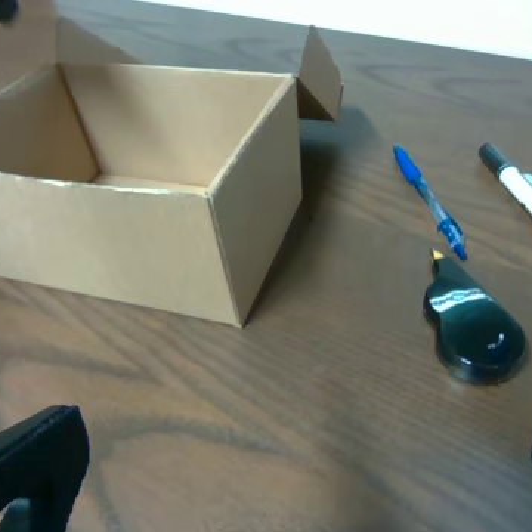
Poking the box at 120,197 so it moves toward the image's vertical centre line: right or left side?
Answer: Left
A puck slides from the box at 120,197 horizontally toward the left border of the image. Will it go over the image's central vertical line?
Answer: No
